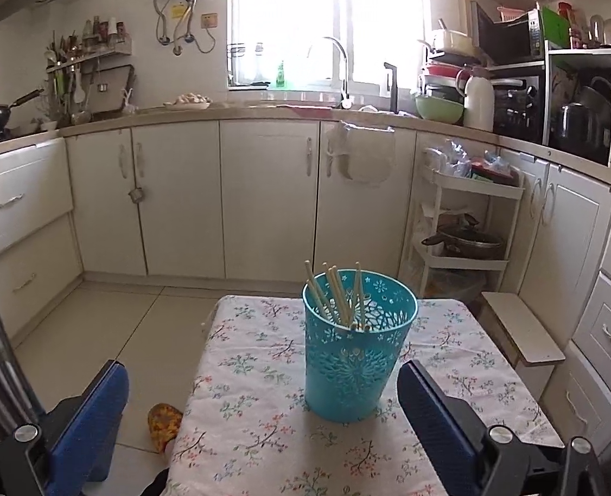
Prompt: Where along the depth axis is point (393, 124), counting from the camera? Don't use digits.
Response: one hundred sixteen centimetres

Prompt: Depth to point (104, 487), please. Don't use digits.
Response: fifty-four centimetres

Prompt: How far from the camera would you say point (141, 203) is? Don't use digits.
Response: one hundred twenty-five centimetres

Prompt: Please compare point (300, 157) and point (144, 53) and say which is nearer to the camera.
Response: point (300, 157)

Prompt: Which of these two is further from the camera: point (464, 193), point (535, 355)?
Response: point (464, 193)

Prompt: How far does point (300, 157) sit from point (464, 193)? Don't use digits.
Response: sixty-six centimetres

